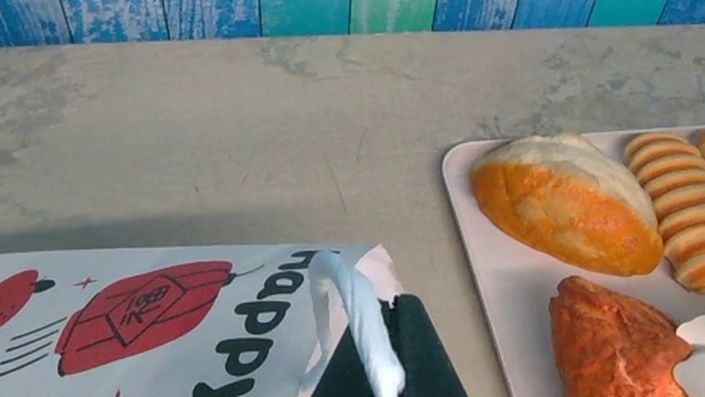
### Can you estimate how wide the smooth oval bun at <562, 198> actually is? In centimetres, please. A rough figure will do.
Best guess: 9 cm.

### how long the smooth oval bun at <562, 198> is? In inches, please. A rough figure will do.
6 in end to end.

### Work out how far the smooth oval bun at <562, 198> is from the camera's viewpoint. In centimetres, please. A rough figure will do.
42 cm, roughly.

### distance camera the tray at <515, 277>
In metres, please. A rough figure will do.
It's 0.43 m away.

